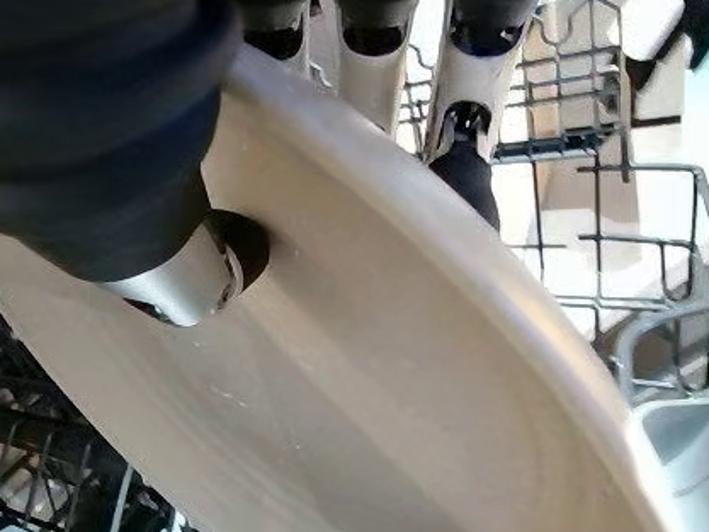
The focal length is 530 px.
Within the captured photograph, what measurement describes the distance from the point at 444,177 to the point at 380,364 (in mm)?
46

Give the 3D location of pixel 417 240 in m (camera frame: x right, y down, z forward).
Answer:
(0.008, -0.003, 0.073)

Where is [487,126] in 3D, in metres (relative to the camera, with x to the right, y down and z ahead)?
(0.031, -0.033, 0.135)

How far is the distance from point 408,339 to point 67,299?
0.452 feet

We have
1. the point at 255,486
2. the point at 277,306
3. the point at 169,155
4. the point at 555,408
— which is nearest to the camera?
the point at 169,155

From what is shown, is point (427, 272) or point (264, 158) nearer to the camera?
point (427, 272)

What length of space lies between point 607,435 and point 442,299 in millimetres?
35

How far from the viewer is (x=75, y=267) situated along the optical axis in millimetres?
74

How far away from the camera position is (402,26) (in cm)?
12.9

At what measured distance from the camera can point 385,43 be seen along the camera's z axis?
0.426 ft

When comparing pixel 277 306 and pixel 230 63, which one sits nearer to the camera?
pixel 230 63

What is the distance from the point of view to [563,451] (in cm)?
10.7

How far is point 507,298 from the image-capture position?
7.5cm

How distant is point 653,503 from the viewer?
8.2 cm

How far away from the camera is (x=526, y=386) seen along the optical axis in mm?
103

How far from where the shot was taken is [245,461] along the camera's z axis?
0.664 ft

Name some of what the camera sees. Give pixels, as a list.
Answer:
- plate (364,447)

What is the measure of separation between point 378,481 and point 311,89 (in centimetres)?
11.6
